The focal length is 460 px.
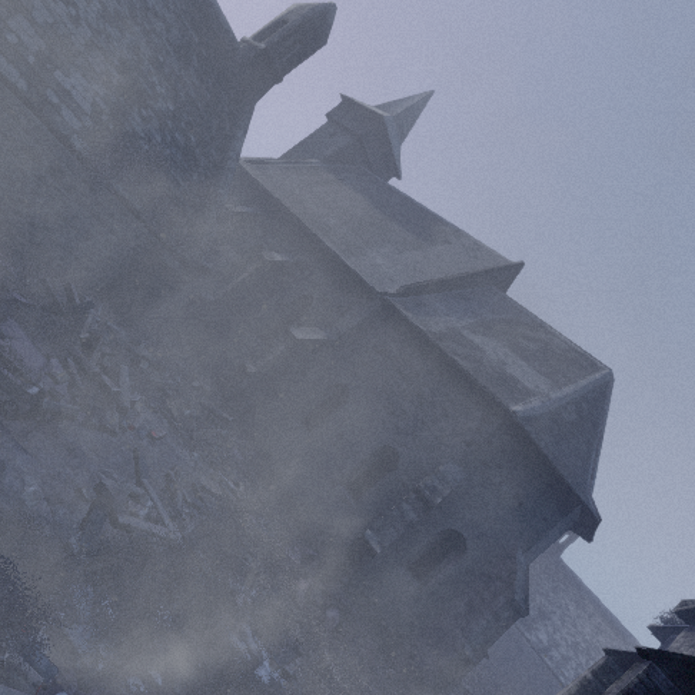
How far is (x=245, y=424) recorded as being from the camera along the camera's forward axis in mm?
16133

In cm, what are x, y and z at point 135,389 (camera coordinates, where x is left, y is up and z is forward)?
(512, -103, 1116)

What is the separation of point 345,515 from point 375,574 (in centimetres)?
176

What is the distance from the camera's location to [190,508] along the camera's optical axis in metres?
9.60

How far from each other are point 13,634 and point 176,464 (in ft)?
20.5

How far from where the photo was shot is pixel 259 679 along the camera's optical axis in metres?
7.06

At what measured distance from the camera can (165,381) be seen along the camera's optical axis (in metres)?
12.4

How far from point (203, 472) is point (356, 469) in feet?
15.5

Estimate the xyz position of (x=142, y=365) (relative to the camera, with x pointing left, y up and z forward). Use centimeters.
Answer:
(521, -46, 1174)

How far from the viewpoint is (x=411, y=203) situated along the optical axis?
78.8 ft

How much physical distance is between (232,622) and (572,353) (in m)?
14.1

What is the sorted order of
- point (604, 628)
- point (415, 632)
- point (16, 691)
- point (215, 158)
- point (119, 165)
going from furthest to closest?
point (604, 628) > point (215, 158) > point (415, 632) > point (119, 165) > point (16, 691)

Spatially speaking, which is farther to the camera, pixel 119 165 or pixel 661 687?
pixel 119 165

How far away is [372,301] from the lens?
1647 centimetres

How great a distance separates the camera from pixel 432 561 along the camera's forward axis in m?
12.9

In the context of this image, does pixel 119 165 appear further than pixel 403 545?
No

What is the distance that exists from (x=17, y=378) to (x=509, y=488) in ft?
39.0

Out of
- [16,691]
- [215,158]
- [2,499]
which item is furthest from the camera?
[215,158]

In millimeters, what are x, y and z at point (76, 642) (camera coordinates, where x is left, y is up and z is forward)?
(2993, -3274, 5071)

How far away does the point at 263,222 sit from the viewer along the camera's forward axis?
21086 millimetres

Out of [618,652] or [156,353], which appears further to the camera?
[156,353]

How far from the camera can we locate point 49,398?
7968 mm

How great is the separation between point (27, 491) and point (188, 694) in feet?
11.2
